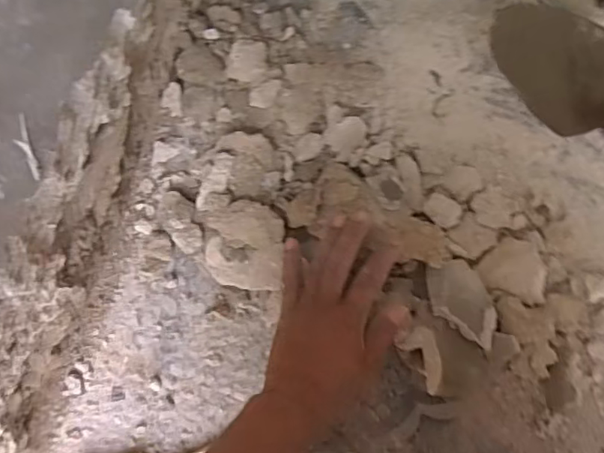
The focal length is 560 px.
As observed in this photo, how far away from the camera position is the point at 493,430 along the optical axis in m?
0.537

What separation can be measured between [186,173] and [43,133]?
213mm

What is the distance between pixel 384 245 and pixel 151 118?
27.6 cm

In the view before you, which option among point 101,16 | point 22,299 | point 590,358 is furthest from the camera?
point 590,358

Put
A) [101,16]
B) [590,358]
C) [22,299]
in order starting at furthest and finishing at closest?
[590,358]
[22,299]
[101,16]

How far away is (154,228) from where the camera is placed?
586 millimetres

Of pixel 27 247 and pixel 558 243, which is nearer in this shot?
pixel 27 247

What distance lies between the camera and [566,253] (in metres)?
0.532

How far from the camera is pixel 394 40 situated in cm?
57.6

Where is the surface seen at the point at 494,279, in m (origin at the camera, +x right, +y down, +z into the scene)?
(0.189, 0.051, 0.535)

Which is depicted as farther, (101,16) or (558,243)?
(558,243)

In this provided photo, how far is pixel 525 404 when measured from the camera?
0.534 meters

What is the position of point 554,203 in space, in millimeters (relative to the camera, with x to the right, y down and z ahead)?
(254, -23, 540)

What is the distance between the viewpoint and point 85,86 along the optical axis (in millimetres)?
412

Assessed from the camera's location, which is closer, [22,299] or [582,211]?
[22,299]

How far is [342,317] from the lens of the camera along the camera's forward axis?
492 millimetres

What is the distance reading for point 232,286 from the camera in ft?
1.864

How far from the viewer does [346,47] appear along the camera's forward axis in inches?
22.88

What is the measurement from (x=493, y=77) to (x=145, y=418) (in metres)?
0.491

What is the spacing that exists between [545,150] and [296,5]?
0.987 feet

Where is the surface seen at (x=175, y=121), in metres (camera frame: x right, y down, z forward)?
(-0.131, -0.111, 0.599)

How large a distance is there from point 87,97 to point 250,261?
21.2 centimetres

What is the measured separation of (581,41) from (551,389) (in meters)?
0.321
